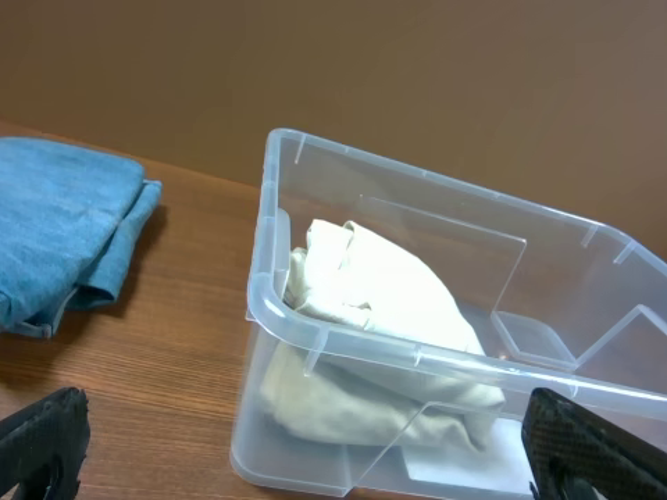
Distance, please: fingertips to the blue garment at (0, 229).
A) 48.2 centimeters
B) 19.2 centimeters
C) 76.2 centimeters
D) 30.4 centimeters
D
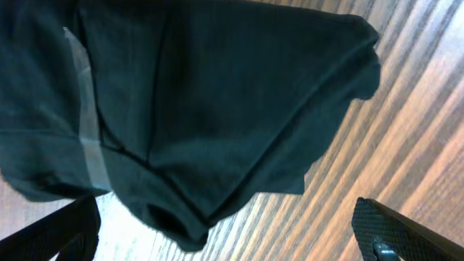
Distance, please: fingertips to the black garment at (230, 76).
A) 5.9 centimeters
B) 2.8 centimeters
A
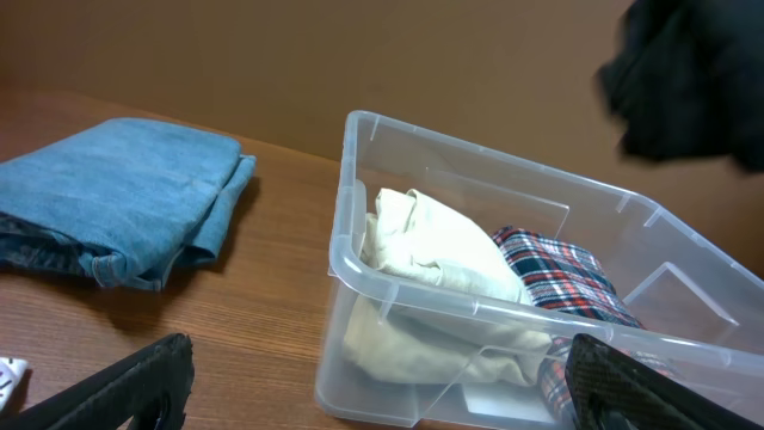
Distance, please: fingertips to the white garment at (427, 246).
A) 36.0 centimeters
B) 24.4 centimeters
B
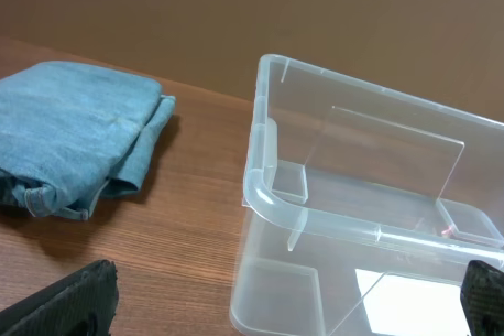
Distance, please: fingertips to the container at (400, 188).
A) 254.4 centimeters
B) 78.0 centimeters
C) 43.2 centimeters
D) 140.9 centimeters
C
